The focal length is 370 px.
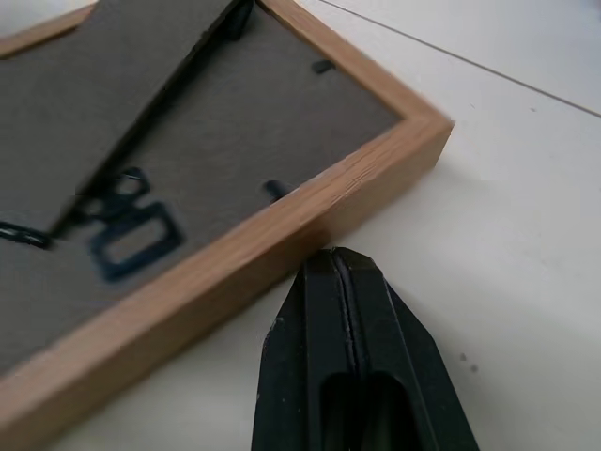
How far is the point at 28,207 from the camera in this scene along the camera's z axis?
100 millimetres

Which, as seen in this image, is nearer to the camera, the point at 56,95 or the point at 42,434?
the point at 42,434

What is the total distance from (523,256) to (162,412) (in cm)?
10.2

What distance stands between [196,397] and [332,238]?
0.05 metres

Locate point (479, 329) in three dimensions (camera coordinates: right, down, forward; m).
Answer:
(0.045, 0.026, 0.091)

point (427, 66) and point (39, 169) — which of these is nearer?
point (39, 169)

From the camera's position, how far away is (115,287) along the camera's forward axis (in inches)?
3.35

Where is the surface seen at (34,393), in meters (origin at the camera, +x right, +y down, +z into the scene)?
(-0.050, 0.032, 0.070)

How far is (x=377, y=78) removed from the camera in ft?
0.36

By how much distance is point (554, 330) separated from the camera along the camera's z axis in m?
0.09

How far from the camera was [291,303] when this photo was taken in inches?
2.96

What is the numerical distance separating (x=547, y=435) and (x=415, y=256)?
4.8cm

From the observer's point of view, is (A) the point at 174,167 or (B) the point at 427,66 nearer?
(A) the point at 174,167

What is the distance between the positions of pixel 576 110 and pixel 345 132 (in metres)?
0.10

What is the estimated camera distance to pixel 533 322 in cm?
9.2

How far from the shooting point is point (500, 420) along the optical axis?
8.0 cm

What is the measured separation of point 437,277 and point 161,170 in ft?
0.27

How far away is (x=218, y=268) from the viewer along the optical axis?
7.9 cm

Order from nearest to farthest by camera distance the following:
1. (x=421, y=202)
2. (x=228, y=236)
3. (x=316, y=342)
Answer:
(x=316, y=342), (x=228, y=236), (x=421, y=202)

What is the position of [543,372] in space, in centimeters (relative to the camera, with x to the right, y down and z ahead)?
(5.8, 3.5, 8.6)

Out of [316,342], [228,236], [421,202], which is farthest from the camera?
[421,202]

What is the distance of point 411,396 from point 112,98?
0.375ft

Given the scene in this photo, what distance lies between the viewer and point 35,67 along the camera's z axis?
12.7cm
